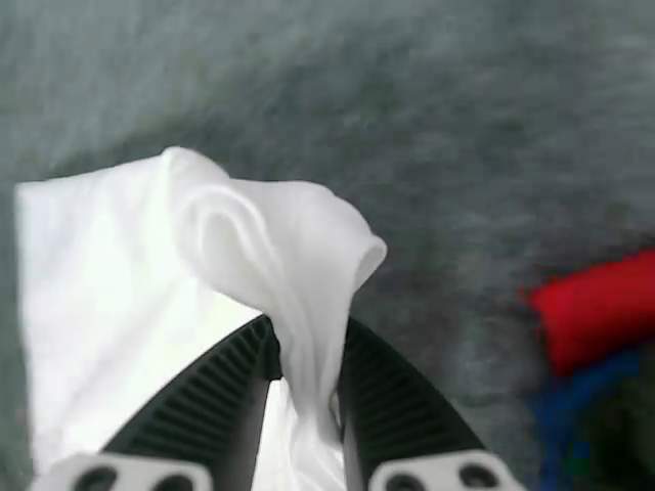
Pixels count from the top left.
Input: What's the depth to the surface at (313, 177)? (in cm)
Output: 19.3cm from the camera.
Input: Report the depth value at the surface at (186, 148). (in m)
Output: It's roughly 0.197m from the lens.
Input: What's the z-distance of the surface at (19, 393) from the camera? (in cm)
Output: The camera is 21.3cm from the surface at (19, 393).
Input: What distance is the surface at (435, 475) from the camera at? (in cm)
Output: The camera is 7.4cm from the surface at (435, 475).
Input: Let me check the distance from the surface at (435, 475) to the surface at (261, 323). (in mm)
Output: About 61mm apart.
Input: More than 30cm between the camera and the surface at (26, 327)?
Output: no
